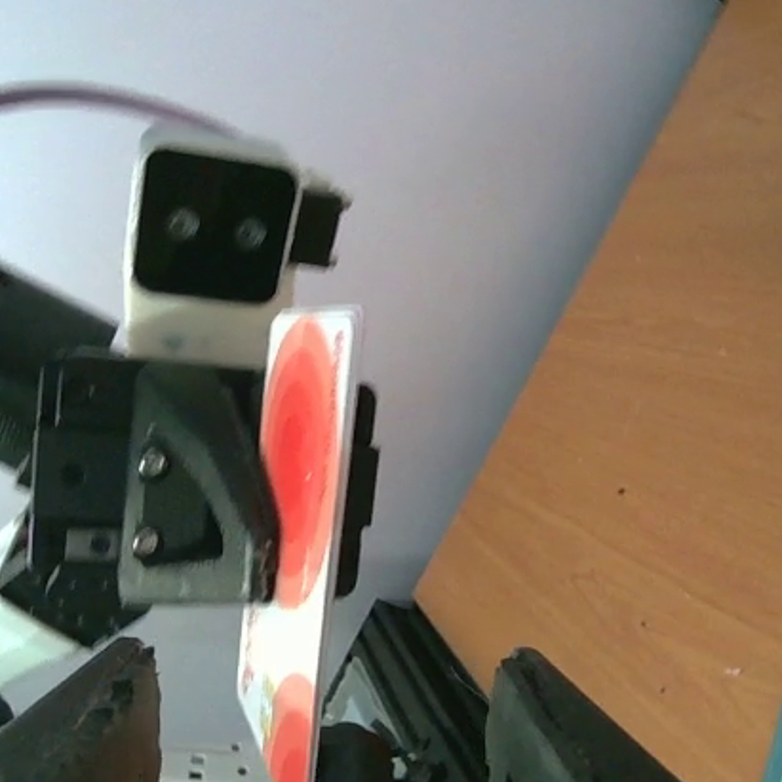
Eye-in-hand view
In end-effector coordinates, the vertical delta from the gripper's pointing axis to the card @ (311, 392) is 0.016 m up.
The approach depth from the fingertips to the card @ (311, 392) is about 0.049 m.
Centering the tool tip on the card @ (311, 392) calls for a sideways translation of 0.004 m left.
